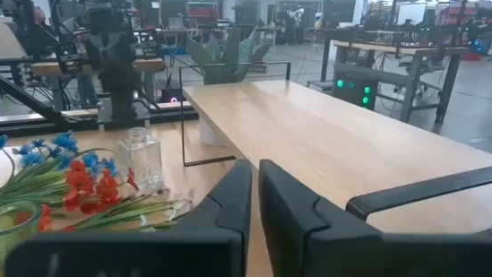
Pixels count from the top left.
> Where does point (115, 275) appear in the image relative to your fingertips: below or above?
below
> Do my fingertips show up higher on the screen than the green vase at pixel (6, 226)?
yes
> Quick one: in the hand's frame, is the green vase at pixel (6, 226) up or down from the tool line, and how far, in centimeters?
7.4 cm down
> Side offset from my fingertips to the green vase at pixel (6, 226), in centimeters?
15.9 cm to the left
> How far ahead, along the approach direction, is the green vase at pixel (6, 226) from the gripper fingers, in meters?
0.060 m
